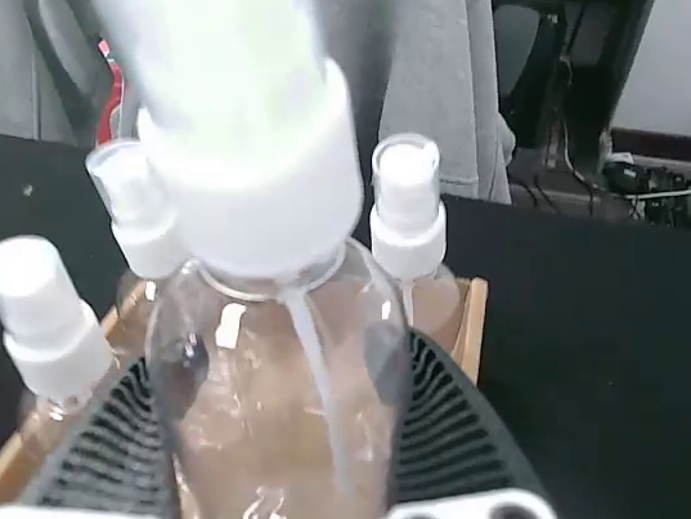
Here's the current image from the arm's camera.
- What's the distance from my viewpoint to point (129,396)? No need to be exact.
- 103 mm
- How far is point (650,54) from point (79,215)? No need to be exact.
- 1393 mm
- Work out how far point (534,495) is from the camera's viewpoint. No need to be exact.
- 84 mm
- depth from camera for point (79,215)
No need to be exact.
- 379 mm
